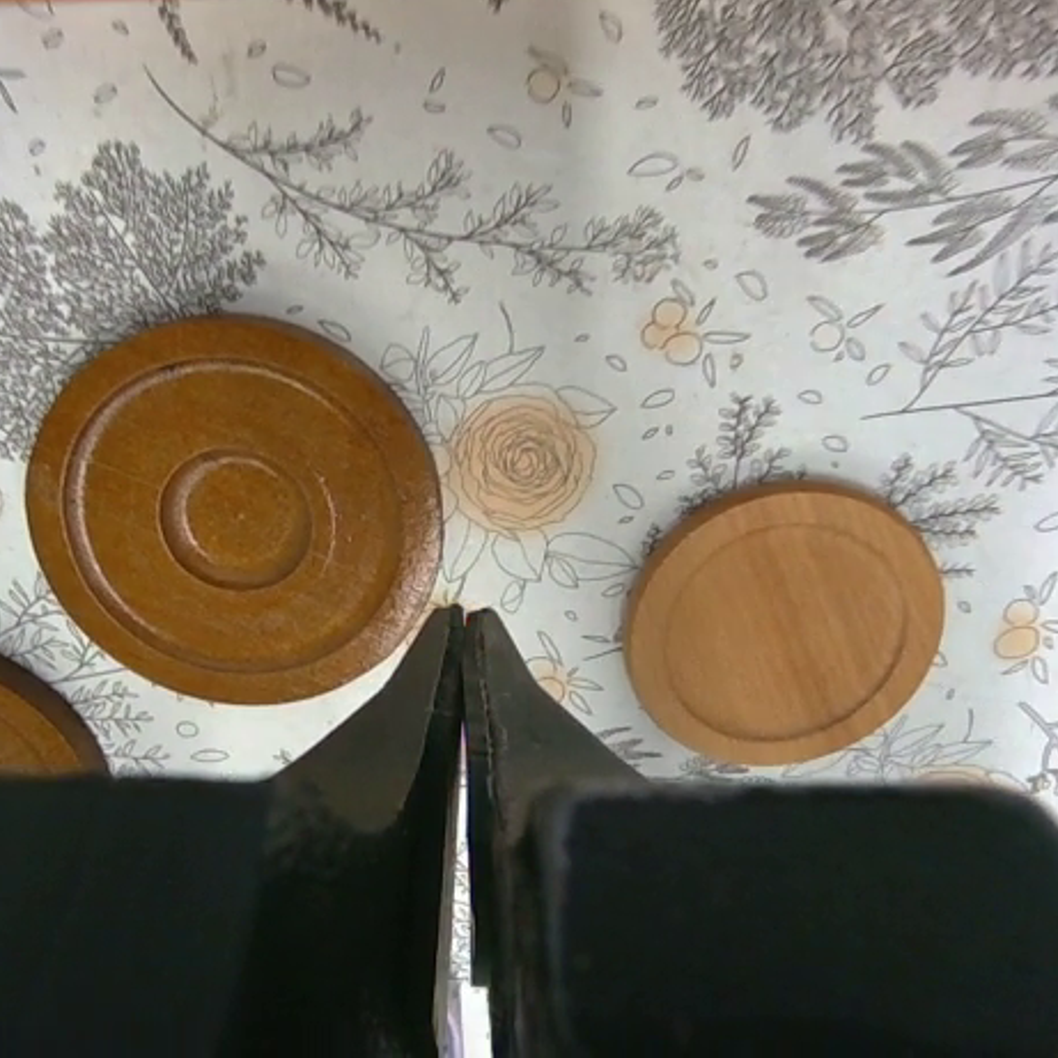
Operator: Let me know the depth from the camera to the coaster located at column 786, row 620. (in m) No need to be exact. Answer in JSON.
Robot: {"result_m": 0.25}
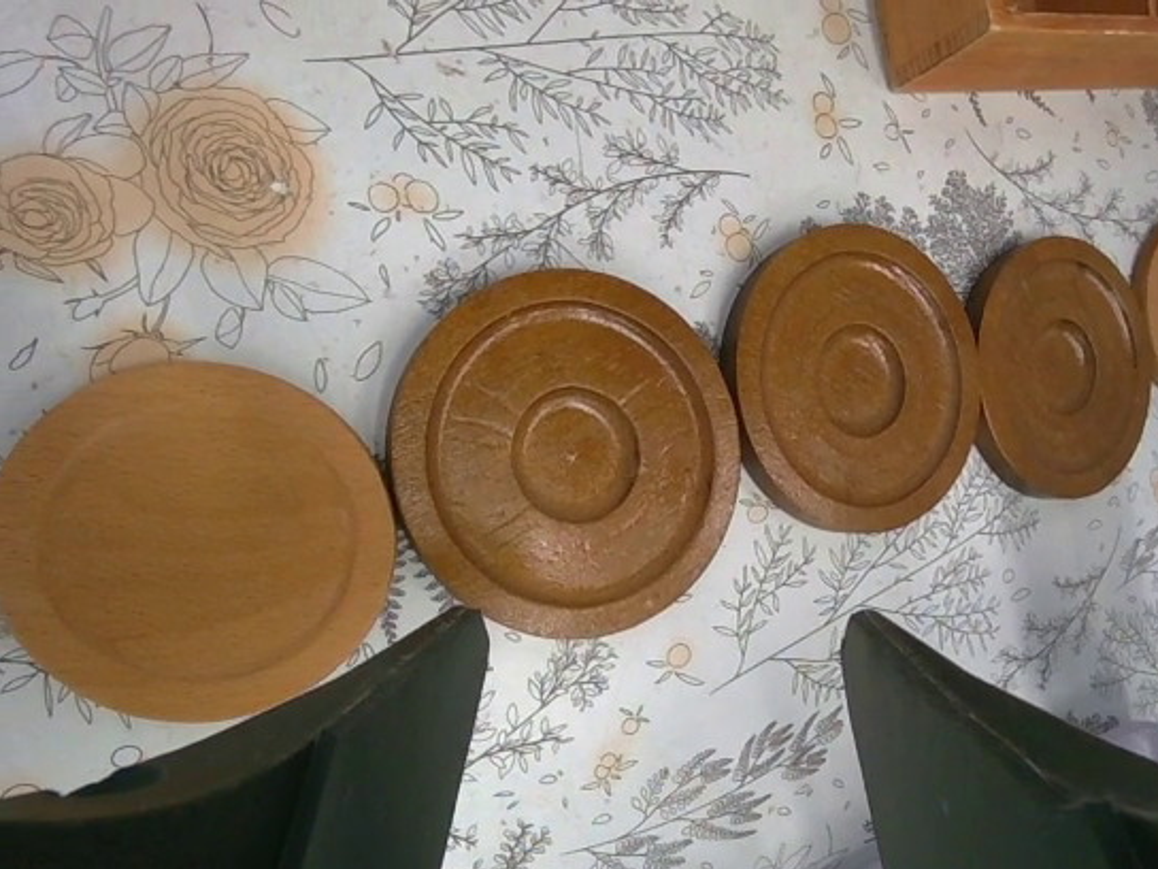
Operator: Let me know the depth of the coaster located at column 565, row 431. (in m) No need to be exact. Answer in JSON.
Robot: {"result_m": 0.25}
